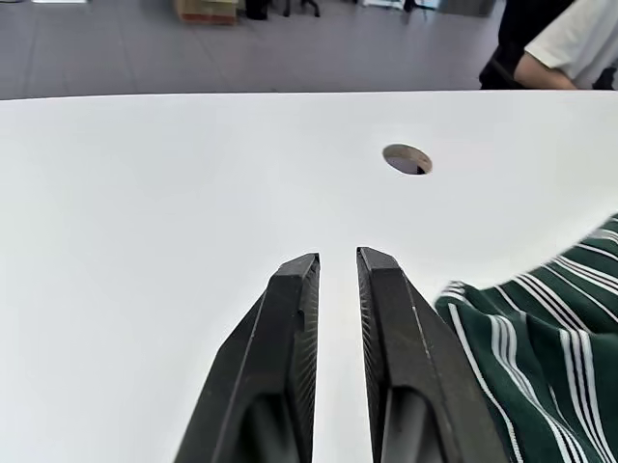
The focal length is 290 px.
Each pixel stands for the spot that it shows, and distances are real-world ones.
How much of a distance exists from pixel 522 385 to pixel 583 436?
39 mm

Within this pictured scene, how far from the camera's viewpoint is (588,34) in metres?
0.756

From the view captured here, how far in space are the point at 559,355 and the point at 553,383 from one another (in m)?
0.017

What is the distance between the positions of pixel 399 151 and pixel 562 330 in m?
0.224

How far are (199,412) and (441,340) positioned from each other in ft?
0.161

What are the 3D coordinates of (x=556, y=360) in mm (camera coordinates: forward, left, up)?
(174, -142, -68)

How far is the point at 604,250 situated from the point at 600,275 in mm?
40

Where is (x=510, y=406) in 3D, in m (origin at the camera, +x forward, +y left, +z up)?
(0.158, -0.104, -0.086)

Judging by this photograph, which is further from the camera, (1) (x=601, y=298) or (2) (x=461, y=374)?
(1) (x=601, y=298)

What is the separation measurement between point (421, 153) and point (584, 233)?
0.176m

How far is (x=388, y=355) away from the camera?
5.7 cm

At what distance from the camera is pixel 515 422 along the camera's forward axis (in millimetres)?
153

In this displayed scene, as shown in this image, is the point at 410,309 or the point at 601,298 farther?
the point at 601,298

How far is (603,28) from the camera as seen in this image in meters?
0.739

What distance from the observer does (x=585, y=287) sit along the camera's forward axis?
221mm

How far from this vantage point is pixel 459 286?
213mm

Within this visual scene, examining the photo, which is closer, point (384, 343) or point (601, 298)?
point (384, 343)

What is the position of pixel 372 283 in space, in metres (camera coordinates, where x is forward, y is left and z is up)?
(0.072, -0.013, -0.009)

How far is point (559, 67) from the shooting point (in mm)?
801

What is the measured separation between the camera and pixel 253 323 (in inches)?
2.58

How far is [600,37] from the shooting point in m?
0.750
